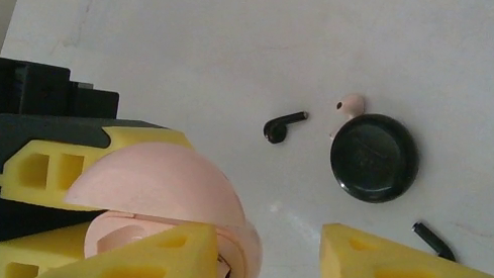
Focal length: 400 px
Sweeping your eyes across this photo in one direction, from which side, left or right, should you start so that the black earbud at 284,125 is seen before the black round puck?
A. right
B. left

B.

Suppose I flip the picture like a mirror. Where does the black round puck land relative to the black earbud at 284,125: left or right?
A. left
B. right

A.

